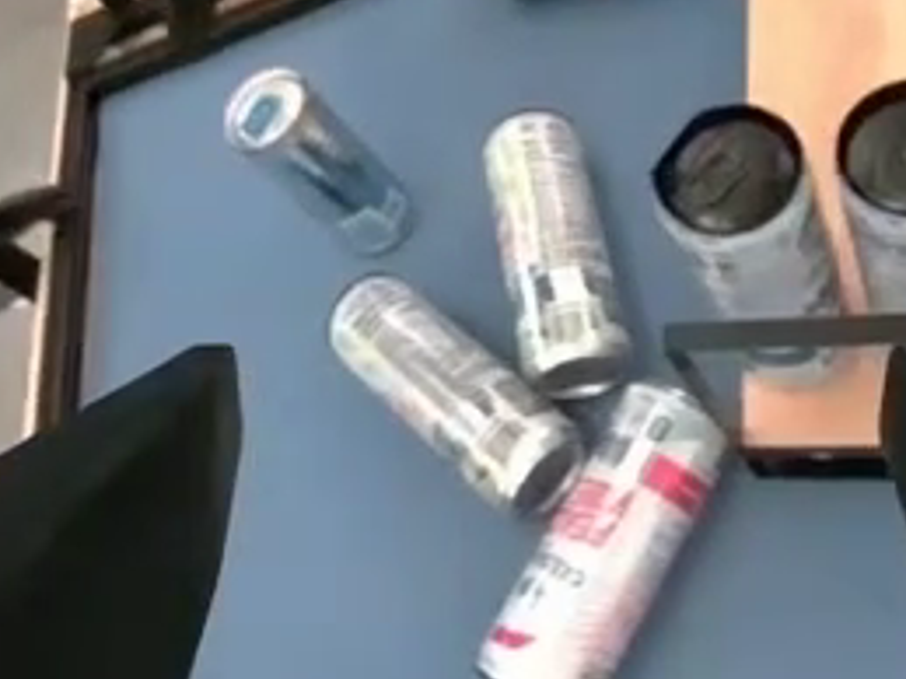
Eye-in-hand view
Q: The length of the silver can at pixel (575,344) is what? Use inches. Leave out the unit.
A: 6.3
Q: How wide must the gripper open to fit around the silver can at pixel (575,344)? Use inches. Leave out the unit.
A: 2.1
Q: What distance separates the blue can at pixel (288,134) from the silver can at pixel (575,344)? Use inches. Leave out the unit.
A: 7.4
